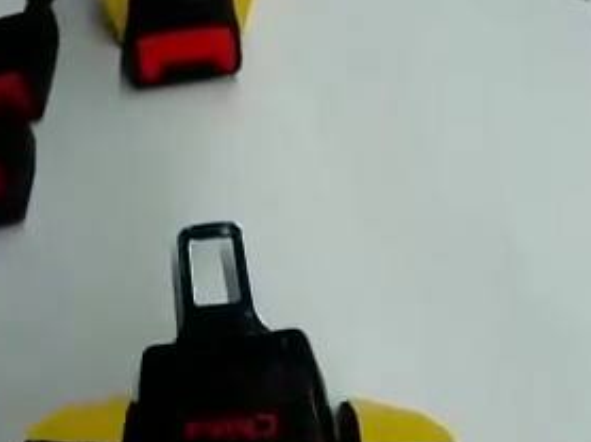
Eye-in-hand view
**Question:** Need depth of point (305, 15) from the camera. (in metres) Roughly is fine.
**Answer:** Its depth is about 0.26 metres.

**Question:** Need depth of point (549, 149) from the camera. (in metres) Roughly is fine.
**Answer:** Its depth is about 0.22 metres.

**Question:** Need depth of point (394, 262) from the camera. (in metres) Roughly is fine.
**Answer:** Its depth is about 0.17 metres.

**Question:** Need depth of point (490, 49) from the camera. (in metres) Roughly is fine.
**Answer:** Its depth is about 0.26 metres.

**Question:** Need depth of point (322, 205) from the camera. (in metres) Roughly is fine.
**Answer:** Its depth is about 0.18 metres.

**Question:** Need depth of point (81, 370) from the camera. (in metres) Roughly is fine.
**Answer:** Its depth is about 0.13 metres.

